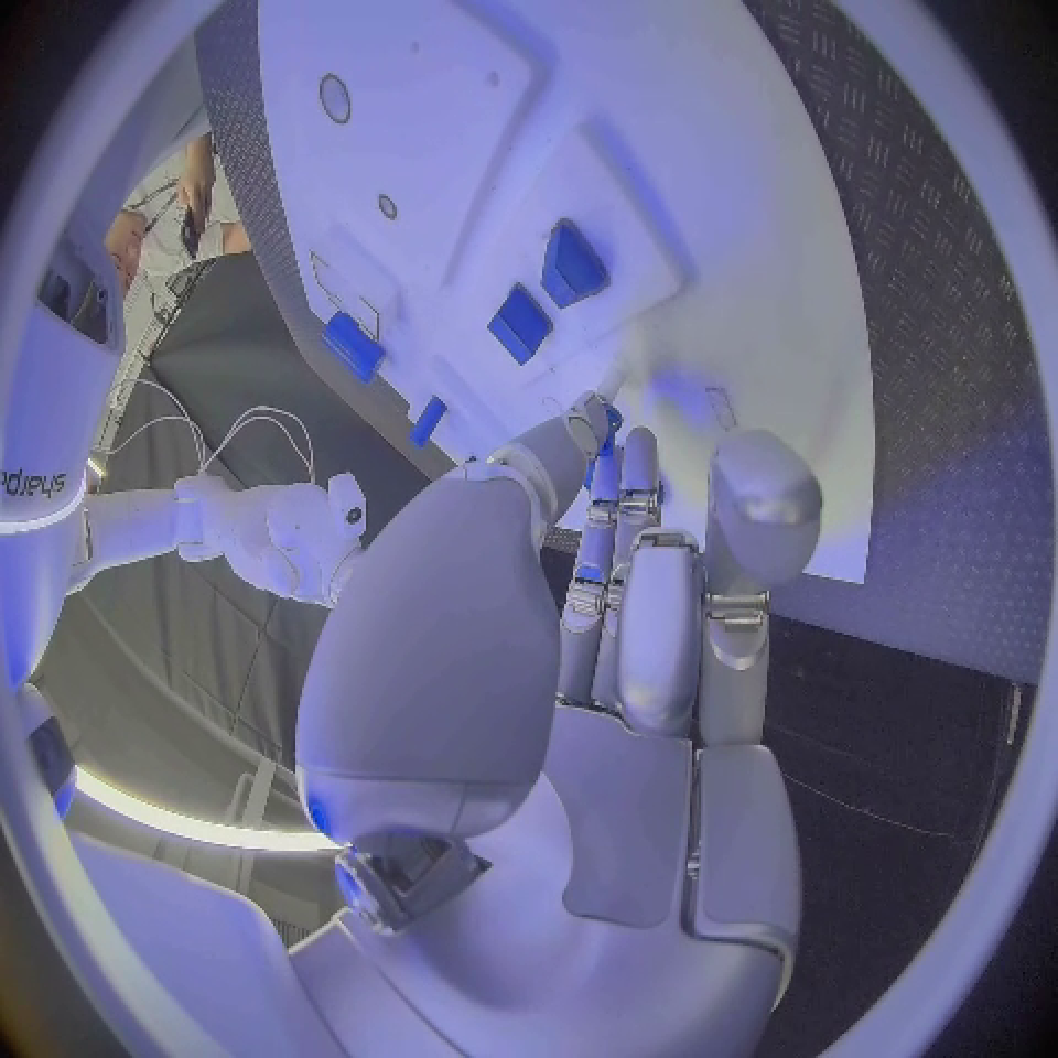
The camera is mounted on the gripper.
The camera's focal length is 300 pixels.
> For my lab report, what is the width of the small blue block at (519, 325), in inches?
around 0.8 in
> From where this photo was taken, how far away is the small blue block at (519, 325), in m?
around 0.114 m
